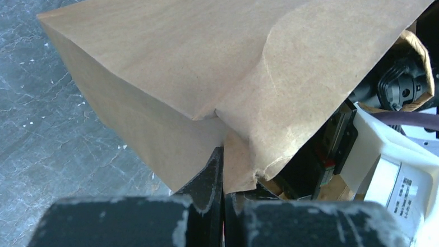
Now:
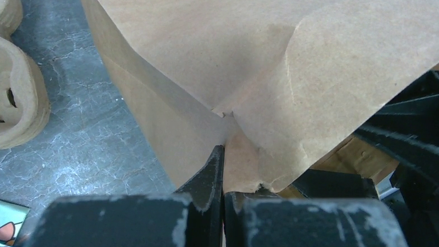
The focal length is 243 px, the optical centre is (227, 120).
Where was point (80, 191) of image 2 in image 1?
[12, 235]
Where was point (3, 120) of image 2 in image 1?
out of view
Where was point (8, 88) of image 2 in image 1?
out of view
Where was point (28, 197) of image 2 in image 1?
out of view
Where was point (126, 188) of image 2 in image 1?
hidden
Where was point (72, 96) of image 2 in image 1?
out of view
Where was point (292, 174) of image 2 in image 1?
moved
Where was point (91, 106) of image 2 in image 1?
out of view
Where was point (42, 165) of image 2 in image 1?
out of view
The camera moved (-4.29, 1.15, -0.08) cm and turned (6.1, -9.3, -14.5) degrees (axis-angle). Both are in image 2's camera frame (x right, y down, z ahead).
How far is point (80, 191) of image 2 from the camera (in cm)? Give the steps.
Same point in image 1: (12, 235)
Lens distortion: small
Without the rotation = (12, 235) rotated by (-6.1, 9.3, 14.5) degrees = (45, 202)
Disparity in x = 45 − 80 = -35 px
Pixels from centre = 45 − 227 = -182 px
Depth = (focal length × move right − pixels from centre × move ahead) ÷ disparity = (243 × (-4.29) − (-182) × (-0.08)) ÷ (-35) = (-1042.47 − 14.56) ÷ (-35) = -1057.03 ÷ (-35) = 30.2 cm
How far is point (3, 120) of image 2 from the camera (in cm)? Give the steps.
Same point in image 1: out of view, so can't triangulate
Depth by eye ≈ 24.7 cm
